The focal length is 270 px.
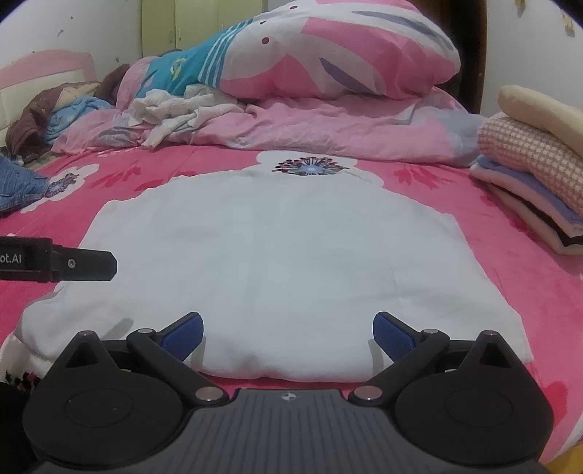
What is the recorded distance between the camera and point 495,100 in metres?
1.203

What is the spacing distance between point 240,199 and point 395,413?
278 mm

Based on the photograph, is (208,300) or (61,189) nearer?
(208,300)

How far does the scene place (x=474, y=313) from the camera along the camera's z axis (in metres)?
0.163

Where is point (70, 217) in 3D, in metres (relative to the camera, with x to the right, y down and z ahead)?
(-0.361, -0.055, 0.338)

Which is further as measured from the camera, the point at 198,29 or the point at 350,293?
the point at 198,29

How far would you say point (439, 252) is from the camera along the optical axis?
0.711ft

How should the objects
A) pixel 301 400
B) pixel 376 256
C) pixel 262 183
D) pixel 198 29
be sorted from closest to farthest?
1. pixel 301 400
2. pixel 376 256
3. pixel 262 183
4. pixel 198 29

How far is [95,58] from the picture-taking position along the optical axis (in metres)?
1.076

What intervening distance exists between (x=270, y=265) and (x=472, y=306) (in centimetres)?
16.3

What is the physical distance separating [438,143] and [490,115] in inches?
57.52

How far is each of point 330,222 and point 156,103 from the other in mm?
656

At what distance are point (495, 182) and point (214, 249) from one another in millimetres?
500

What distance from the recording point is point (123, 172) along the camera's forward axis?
0.493 metres

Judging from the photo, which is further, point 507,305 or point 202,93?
point 202,93

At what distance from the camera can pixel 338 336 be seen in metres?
0.164

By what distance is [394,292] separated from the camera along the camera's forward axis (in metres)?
0.187

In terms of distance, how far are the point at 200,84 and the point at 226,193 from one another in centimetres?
59.3

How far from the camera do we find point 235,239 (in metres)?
0.248

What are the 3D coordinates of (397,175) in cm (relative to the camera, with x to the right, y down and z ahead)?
(19.5, -13.5, 45.2)

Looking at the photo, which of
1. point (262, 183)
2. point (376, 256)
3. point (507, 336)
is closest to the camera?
point (507, 336)

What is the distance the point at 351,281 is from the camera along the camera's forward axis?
19.9cm

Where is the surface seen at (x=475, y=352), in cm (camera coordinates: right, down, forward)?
(5.7, 3.1, 6.5)
